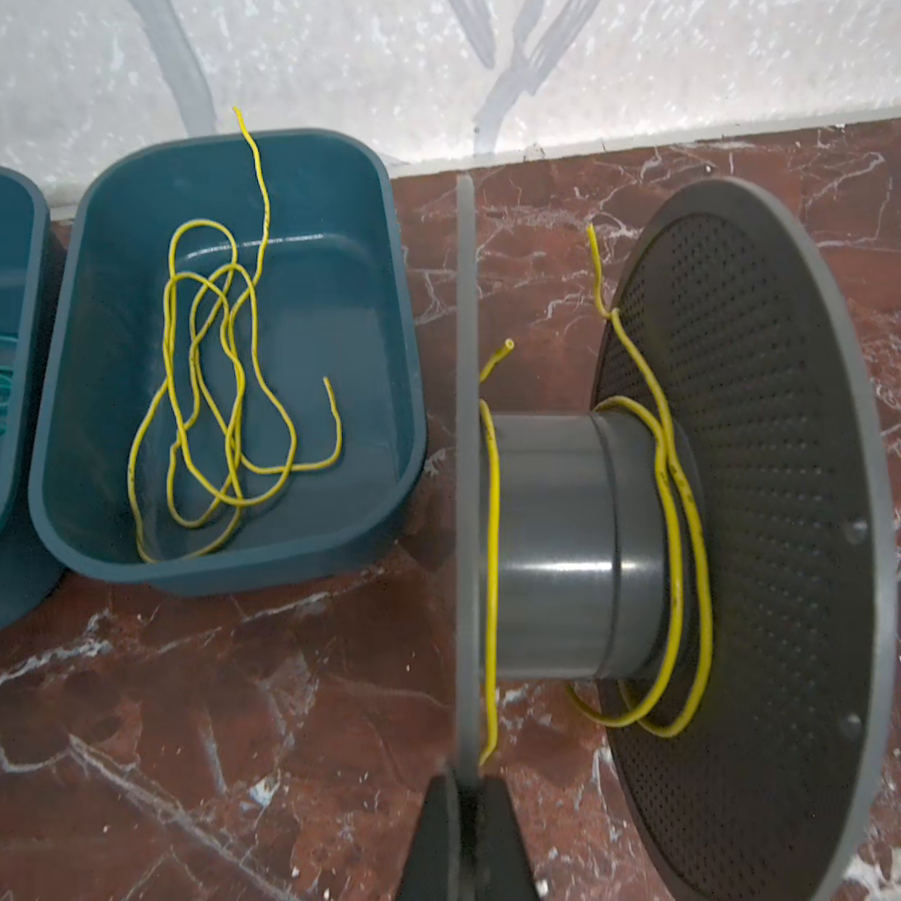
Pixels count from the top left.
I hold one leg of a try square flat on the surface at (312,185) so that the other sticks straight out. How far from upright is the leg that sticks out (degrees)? about 79°
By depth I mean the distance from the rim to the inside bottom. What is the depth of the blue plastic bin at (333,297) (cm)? about 6 cm
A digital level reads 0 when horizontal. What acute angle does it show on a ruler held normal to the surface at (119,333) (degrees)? about 11°
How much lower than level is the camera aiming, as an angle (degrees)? about 60°
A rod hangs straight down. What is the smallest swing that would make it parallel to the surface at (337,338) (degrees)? about 88°
